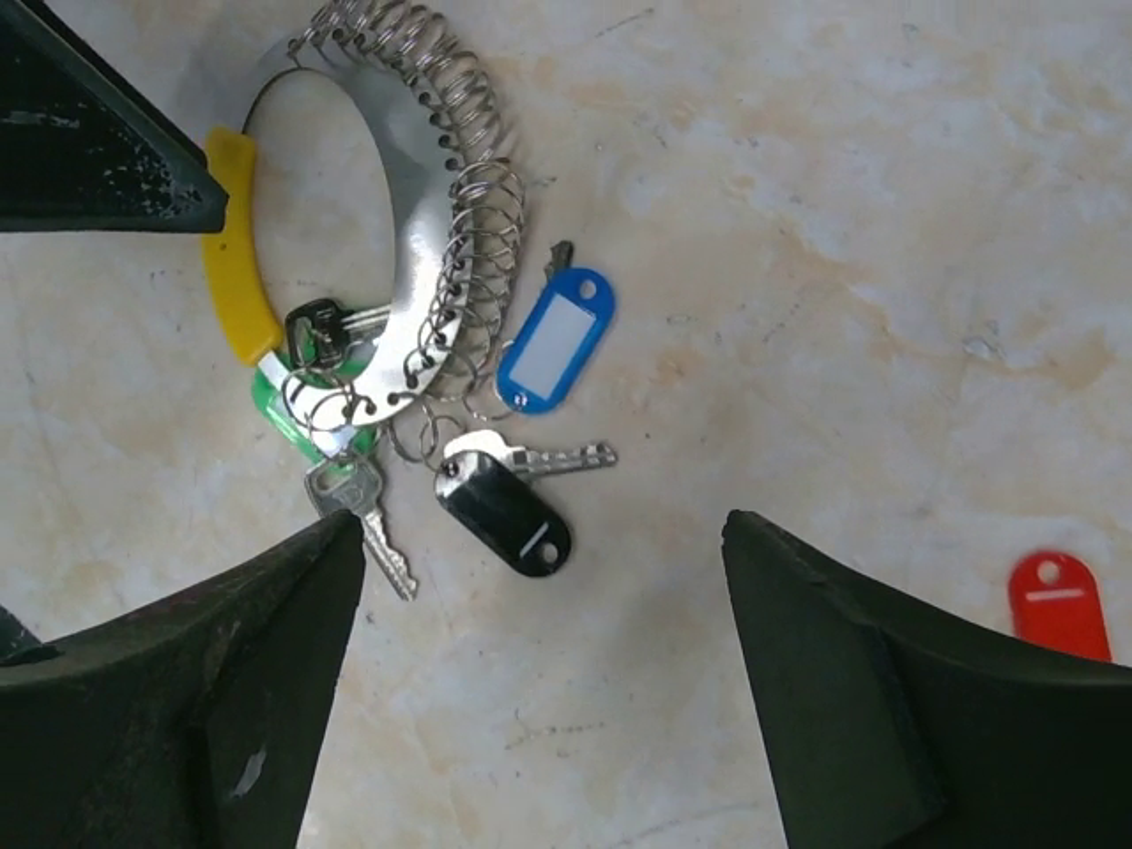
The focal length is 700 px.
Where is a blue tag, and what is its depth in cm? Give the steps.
Position in the image: (568, 322)
Opposite edges: (514, 410), (596, 273)
Span in the image = √((596 − 514)² + (410 − 273)²) = 160 px
Real span ≈ 4.9 cm
Depth = focal length × real span / span in the image = 700 × 4.9 / 160 = 21.4 cm
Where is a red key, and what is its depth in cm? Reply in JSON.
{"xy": [1055, 600], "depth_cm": 19.0}
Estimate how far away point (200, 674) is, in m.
0.078
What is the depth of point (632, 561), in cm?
21.0
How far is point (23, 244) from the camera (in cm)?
24.5
